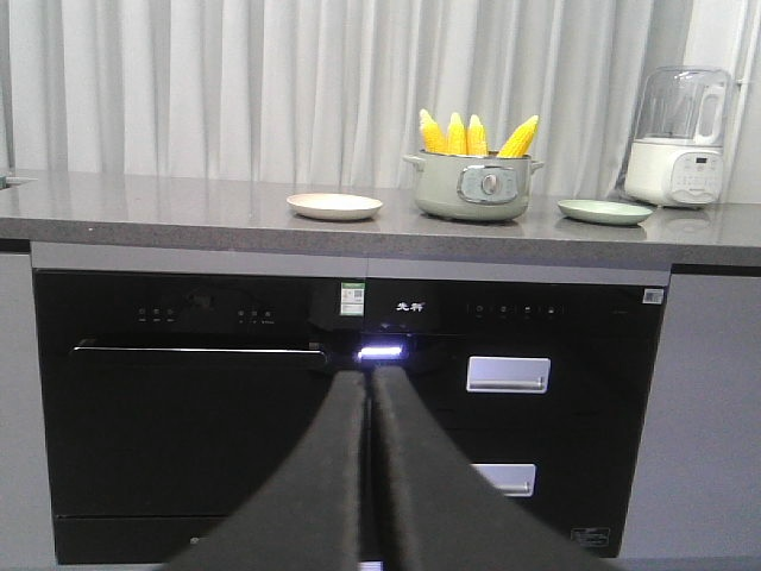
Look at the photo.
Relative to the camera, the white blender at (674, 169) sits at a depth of 1.50 m.
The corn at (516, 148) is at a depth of 1.28 m.
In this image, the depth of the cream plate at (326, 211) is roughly 1.13 m.
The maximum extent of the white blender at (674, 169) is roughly 0.35 m.
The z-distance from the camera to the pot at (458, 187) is 1.19 m.
